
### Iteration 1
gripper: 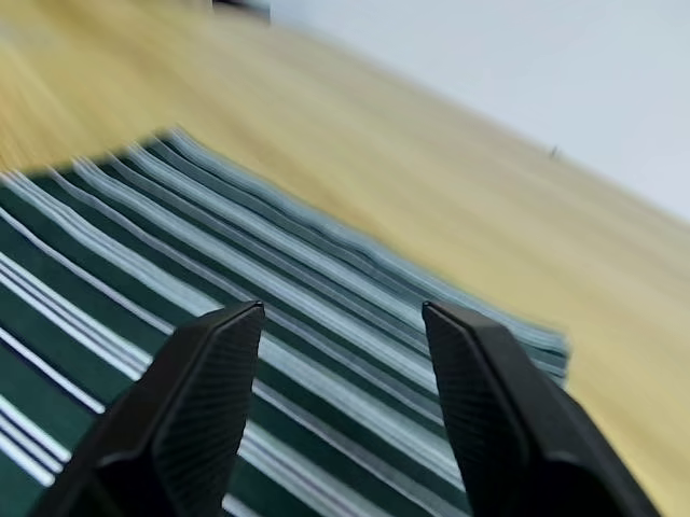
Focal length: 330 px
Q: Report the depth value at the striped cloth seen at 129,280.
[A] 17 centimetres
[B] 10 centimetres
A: [A]
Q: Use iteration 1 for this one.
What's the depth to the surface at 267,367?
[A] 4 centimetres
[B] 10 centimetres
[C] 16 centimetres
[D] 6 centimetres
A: [C]
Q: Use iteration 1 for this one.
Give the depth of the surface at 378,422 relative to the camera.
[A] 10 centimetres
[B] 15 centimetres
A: [B]

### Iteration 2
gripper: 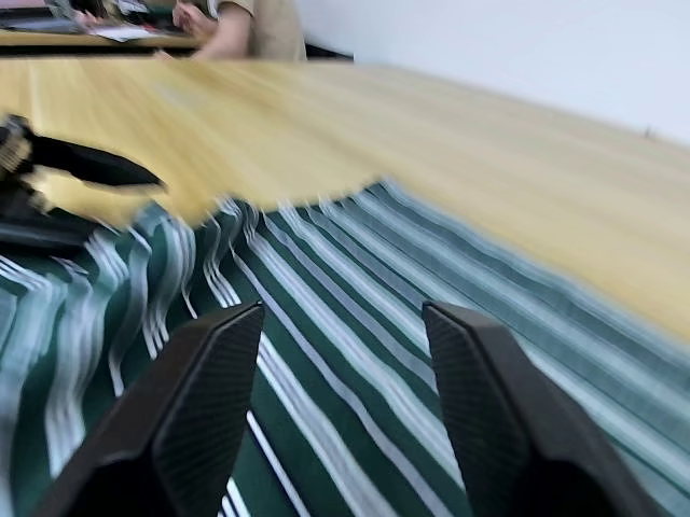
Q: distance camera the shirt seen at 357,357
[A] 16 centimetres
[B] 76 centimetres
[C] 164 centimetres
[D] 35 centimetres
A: [A]

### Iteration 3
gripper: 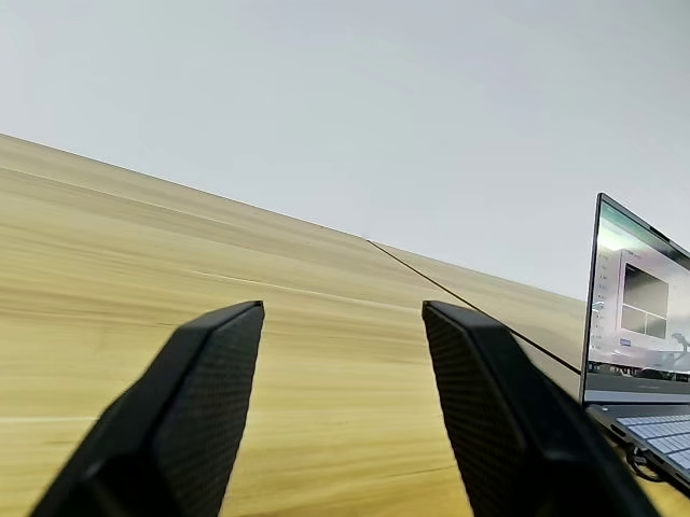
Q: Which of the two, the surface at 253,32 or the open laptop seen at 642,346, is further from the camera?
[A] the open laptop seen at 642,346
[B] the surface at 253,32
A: [B]
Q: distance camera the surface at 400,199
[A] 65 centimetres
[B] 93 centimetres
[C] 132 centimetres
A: [A]
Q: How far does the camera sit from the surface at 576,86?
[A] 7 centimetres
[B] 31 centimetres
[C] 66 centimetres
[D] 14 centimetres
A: [C]
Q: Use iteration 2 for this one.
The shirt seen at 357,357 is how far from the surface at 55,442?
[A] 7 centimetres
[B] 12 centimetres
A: [B]
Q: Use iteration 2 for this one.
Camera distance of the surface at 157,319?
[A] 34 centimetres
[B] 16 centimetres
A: [B]
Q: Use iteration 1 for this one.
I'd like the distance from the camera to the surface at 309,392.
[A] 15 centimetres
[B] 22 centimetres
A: [A]
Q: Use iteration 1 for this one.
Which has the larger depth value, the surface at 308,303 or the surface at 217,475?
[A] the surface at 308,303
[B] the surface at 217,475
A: [A]
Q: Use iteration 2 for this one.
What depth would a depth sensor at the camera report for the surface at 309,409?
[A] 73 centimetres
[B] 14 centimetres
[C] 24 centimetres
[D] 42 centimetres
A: [B]
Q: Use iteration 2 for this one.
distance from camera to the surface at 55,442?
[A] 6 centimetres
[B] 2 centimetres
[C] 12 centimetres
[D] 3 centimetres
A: [C]
